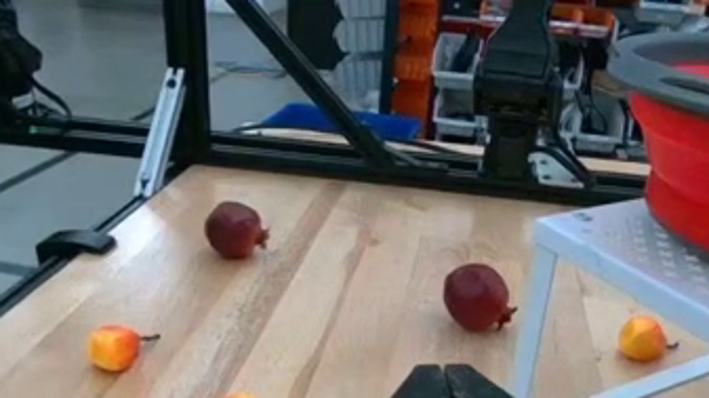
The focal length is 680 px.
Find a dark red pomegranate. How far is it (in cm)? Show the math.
Location: (480, 306)
Opposite edges: (461, 266), (491, 326)
Apparent span = sqrt((491 - 461)^2 + (326 - 266)^2) = 67 px
Real span: about 4.8 cm
Depth = focal length * real span / apparent span = 680 * 4.8 / 67 = 48.7 cm
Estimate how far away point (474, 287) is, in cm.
48.5
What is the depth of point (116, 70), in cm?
411.3
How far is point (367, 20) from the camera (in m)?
2.852
